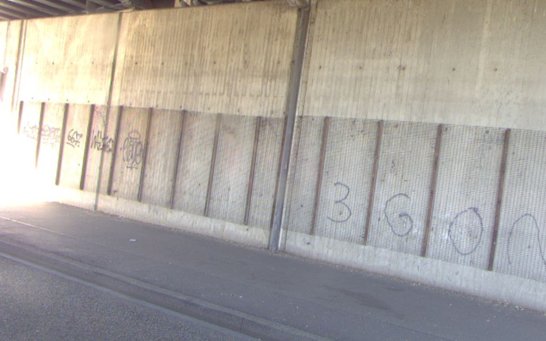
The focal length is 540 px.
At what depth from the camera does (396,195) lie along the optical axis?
8539 millimetres

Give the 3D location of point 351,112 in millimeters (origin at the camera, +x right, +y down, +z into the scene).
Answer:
(1349, -958, 9211)

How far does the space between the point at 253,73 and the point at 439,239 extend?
15.9 ft

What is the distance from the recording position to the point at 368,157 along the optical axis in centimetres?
894

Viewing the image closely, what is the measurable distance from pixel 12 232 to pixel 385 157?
20.3 ft

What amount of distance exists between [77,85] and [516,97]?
10.8m

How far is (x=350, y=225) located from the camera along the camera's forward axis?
904cm

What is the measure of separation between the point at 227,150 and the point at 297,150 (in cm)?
168

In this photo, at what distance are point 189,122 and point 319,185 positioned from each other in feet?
11.8

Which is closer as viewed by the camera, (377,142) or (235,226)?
(377,142)

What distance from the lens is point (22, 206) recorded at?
13235 mm

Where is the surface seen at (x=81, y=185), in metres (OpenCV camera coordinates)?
(-4.54, 0.36, 13.79)

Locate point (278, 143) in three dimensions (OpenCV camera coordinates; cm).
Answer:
(12, -49, 1013)

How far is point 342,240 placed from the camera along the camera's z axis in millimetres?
9103

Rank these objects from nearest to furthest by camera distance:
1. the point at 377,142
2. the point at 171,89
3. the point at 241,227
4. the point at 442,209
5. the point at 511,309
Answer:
the point at 511,309, the point at 442,209, the point at 377,142, the point at 241,227, the point at 171,89

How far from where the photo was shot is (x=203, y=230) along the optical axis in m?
11.2

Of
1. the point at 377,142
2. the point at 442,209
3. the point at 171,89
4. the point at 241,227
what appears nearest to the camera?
the point at 442,209

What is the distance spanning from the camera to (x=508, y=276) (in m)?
7.32

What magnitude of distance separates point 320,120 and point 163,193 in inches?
165

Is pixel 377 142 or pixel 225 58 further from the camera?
pixel 225 58

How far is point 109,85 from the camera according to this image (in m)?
13.5

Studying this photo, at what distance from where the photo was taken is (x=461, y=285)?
7.72 m

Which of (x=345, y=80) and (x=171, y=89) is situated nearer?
(x=345, y=80)
